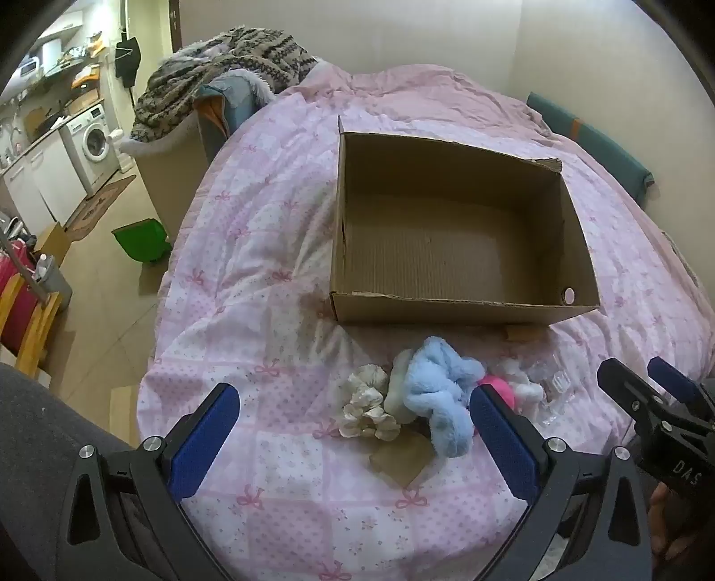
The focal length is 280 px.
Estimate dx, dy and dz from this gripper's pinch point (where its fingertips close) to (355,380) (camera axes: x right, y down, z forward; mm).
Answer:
(1, 31, 100)

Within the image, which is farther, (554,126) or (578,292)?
(554,126)

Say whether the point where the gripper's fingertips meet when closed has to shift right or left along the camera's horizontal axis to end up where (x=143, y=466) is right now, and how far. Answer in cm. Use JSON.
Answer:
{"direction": "left", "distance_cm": 5.9}

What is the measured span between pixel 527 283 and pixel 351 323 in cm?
24.3

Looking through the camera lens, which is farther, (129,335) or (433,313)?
(129,335)

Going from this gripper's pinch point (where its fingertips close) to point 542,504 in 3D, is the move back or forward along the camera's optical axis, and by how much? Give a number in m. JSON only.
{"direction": "back", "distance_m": 0.090}

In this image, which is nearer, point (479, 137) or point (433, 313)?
point (433, 313)

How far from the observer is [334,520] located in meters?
0.158

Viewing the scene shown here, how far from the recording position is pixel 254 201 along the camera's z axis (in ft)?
1.265

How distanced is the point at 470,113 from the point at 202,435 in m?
1.387

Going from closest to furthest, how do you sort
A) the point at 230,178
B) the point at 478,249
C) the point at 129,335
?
the point at 478,249
the point at 230,178
the point at 129,335

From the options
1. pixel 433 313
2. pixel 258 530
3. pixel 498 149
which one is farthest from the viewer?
pixel 498 149

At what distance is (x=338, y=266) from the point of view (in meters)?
0.233

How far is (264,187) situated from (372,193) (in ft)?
0.607

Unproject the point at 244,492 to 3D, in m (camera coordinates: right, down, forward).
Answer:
(-0.089, 0.153, 0.172)

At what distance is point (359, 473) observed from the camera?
7.62 inches

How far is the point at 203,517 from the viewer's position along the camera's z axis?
15.1 cm

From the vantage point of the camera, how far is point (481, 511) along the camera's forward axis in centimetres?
15.6

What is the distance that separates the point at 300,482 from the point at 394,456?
80 millimetres

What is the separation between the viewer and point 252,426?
0.718 feet

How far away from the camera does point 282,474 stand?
18.6cm

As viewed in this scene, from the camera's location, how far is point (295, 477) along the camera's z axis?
0.609ft

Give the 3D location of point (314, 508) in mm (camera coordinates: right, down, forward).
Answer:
(-30, 156, 166)

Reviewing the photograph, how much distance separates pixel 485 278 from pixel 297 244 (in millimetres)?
247

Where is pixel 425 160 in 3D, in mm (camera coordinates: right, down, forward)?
(83, -167, 283)

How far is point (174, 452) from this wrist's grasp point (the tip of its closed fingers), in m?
0.089

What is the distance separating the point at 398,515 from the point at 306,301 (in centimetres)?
22.5
